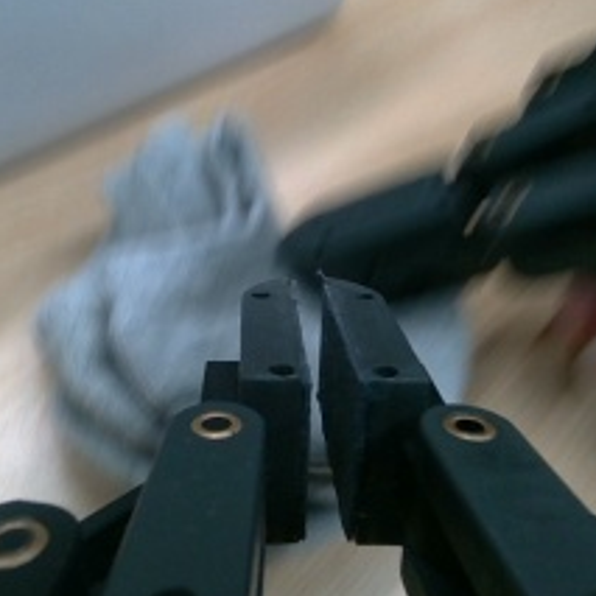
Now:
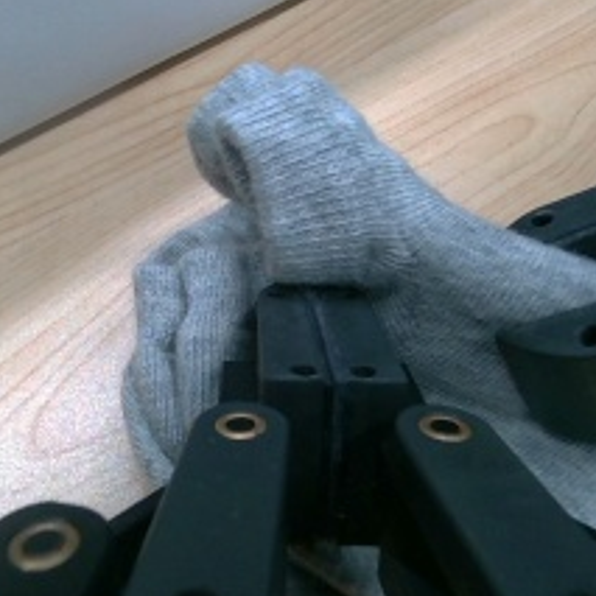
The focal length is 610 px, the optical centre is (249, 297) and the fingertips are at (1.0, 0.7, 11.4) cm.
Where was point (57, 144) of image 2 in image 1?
[48, 180]
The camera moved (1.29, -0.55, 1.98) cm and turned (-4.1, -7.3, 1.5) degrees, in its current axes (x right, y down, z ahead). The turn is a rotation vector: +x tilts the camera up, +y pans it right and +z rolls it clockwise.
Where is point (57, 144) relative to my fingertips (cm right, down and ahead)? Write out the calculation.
Match in image 1: (48, 180)
Lens distortion: small
Without the rotation = (48, 180) rotated by (4.1, 7.3, -1.5) degrees = (125, 143)
Shift in x = 125 - 57 = 68 px
Pixels from centre = 125 - 249 = -124 px
Depth = (focal length * move right - pixels from centre * move ahead) / shift = (610 * 1.29 - (-124) * 1.98) / 68 = (786.9 - (-245.52)) / 68 = 1032.42 / 68 = 15.2 cm
Right of the camera = (x - centre x) * depth / focal length = (57 - 249) * 15.2 / 610 = -4.8 cm
Down from the camera = (y - centre y) * depth / focal length = (144 - 297) * 15.2 / 610 = -3.8 cm
From the fingertips = (right, down, depth) - fingertips = (-4.8, -3.8, 15.2) - (1.0, 0.7, 11.4) = (-5.8, -4.5, 3.8) cm
Between the fingers? no
